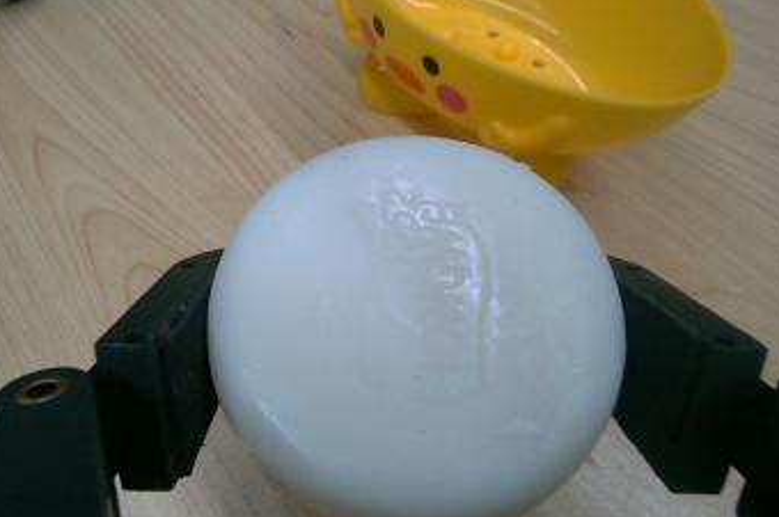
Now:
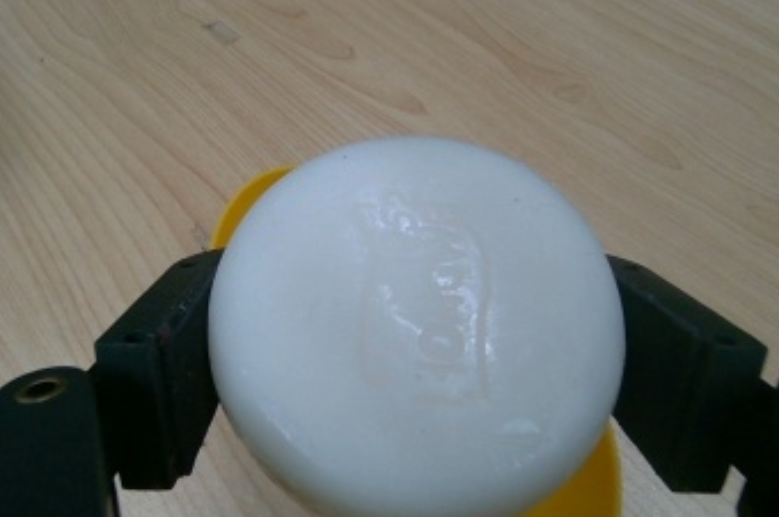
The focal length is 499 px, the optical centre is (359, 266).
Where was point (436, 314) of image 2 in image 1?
moved
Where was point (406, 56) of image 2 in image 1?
out of view
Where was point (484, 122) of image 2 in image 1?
out of view
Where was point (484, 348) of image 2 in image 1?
moved
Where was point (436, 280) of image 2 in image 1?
moved
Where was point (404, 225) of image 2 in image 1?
moved
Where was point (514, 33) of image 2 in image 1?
out of view
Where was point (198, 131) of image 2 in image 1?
out of view
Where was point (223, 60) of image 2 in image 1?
out of view
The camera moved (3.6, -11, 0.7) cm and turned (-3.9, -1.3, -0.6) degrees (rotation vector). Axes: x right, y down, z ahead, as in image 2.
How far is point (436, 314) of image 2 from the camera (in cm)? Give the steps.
Same point in image 1: it moved, so can't triangulate
Depth ≈ 7.2 cm
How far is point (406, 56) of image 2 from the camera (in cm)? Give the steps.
Same point in image 1: out of view, so can't triangulate
Depth ≈ 24.6 cm
